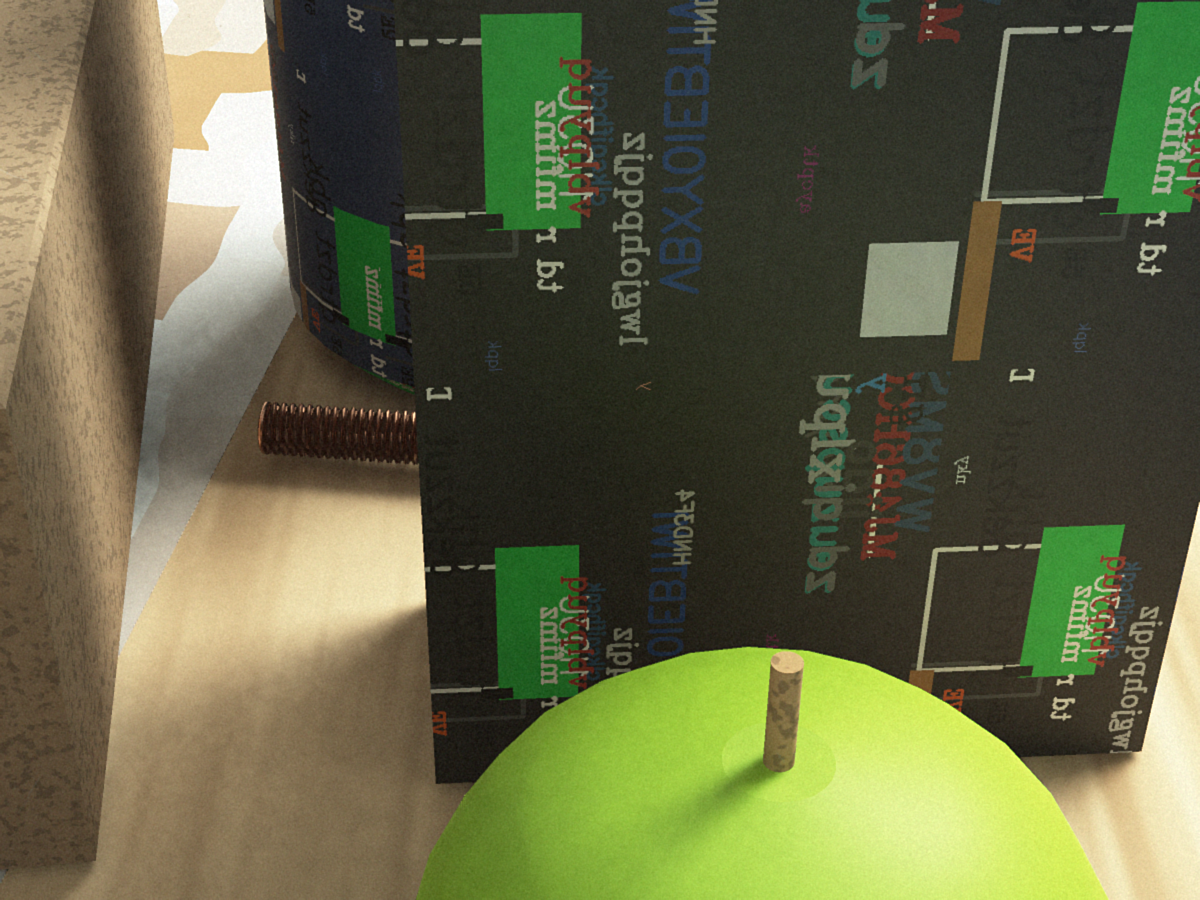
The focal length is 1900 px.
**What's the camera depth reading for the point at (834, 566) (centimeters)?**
approx. 21.1 cm

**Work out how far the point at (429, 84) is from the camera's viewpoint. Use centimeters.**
approx. 17.5 cm

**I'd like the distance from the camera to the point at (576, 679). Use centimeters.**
approx. 21.8 cm

